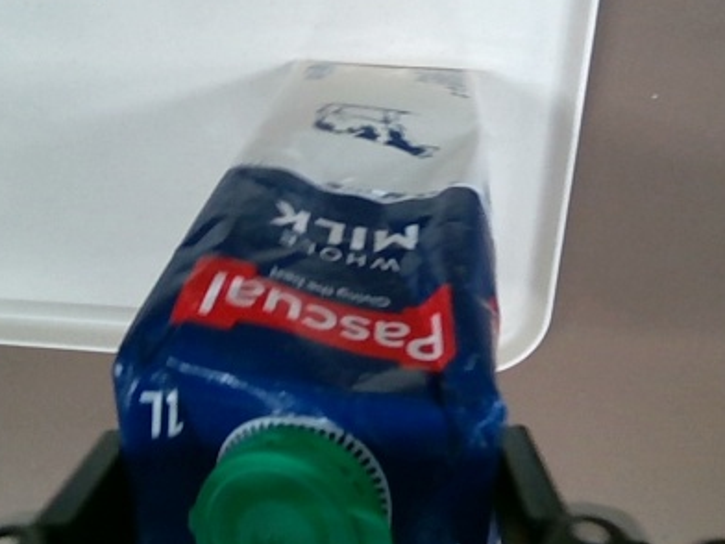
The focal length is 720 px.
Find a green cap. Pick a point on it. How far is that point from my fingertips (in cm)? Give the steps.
Where the fingertips would meet: at (316, 448), depth ≈ 16.4 cm
Green cap: at (291, 528), depth ≈ 12.0 cm
Ahead = object depth - fingertip depth = 12.0 - 16.4 = -4.4 cm
Right of the fingertips ≈ -0.1 cm
Down from the fingertips ≈ -0.3 cm
Total distance = √(ahead² + right² + down²) = √((-4.4)² + (-0.1)² + (-0.3)²) = 4.4 cm
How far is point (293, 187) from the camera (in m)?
0.19
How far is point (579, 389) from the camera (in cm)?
35.1
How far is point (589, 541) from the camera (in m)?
0.11
